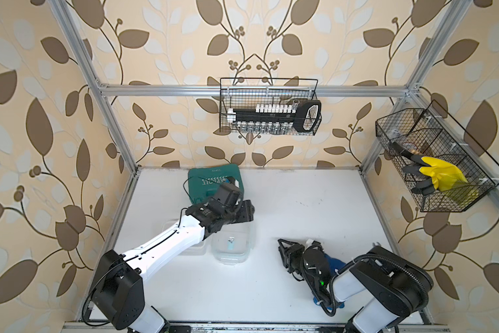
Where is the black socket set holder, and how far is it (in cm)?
(266, 119), 86.6 cm
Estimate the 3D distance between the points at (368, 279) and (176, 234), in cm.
40.4
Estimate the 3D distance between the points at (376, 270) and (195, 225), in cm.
41.8
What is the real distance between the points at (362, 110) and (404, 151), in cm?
35.5
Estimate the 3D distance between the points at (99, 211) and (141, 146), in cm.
36.5
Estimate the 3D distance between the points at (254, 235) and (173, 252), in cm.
48.7
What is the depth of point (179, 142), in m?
1.150
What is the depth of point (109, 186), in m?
1.055
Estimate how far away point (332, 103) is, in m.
0.991
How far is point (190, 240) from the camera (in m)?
0.543
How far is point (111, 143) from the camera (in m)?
1.084
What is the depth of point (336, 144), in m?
1.147
